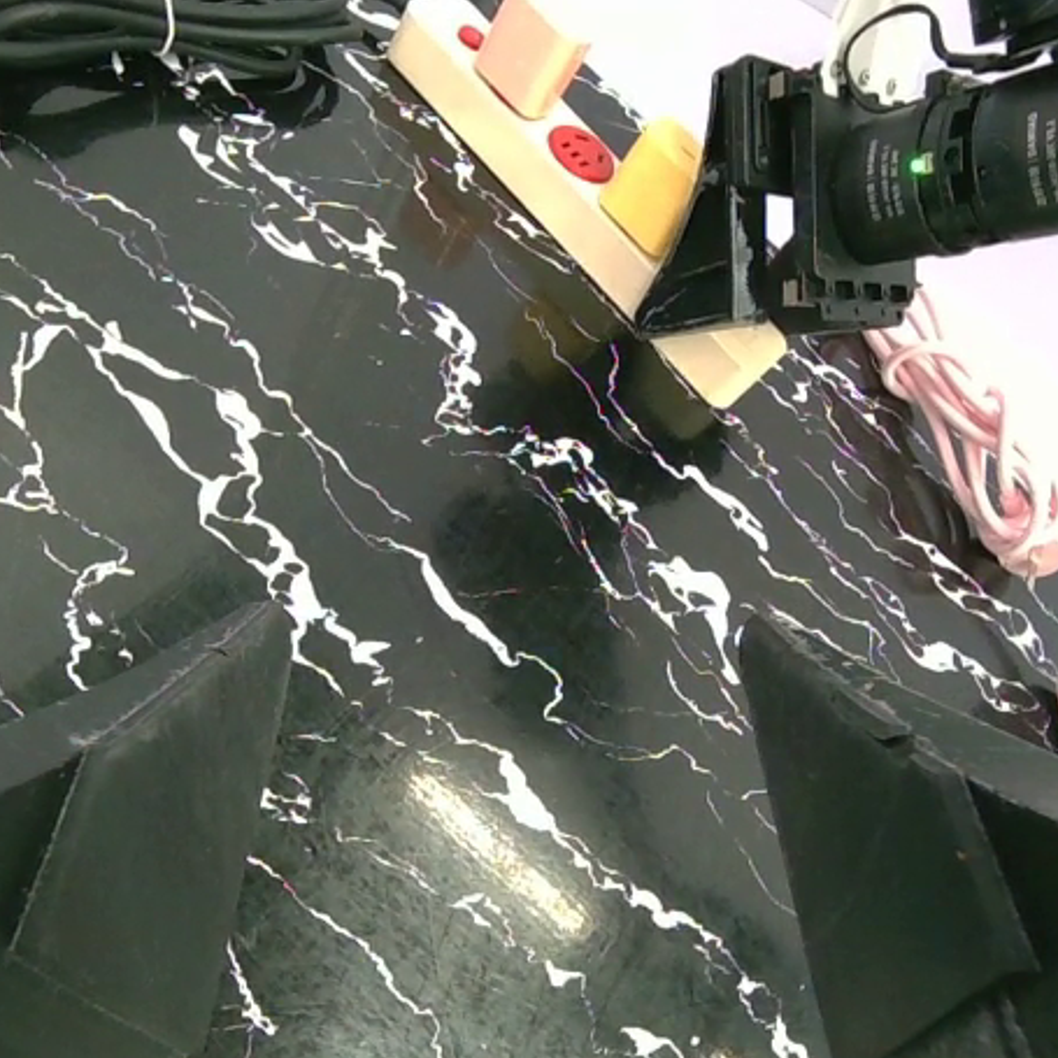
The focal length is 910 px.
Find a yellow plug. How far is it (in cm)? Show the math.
Position in the image: (661, 180)
Opposite edges: (628, 234), (691, 136)
Span in the image = sqrt((691 - 628)^2 + (234 - 136)^2) = 117 px
True span: about 5.0 cm
Distance = focal length * true span / span in the image = 910 * 5.0 / 117 = 38.9 cm
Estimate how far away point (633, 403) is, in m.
0.415
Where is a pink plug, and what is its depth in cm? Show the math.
Position in the image: (531, 47)
Opposite edges: (499, 95), (561, 5)
Span in the image = sqrt((561 - 499)^2 + (95 - 5)^2) = 109 px
True span: about 4.7 cm
Distance = focal length * true span / span in the image = 910 * 4.7 / 109 = 39.2 cm
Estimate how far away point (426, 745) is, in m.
0.289
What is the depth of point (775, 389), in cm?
47.4
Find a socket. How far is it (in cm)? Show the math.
Position in the image: (584, 156)
Opposite edges: (556, 127), (607, 178)
Span in the image = sqrt((607 - 556)^2 + (178 - 127)^2) = 72 px
True span: about 3.5 cm
Distance = focal length * true span / span in the image = 910 * 3.5 / 72 = 44.2 cm
